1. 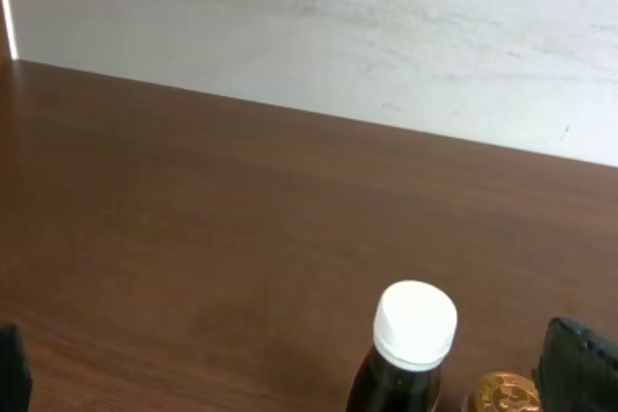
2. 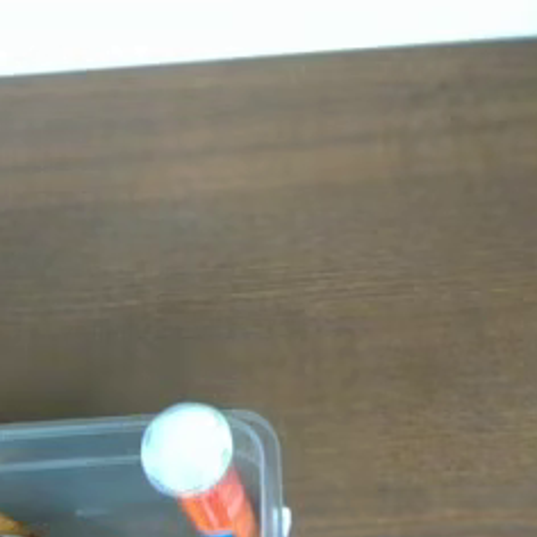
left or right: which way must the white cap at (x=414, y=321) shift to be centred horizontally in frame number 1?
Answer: Left.
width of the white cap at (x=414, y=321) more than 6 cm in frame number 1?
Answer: No.
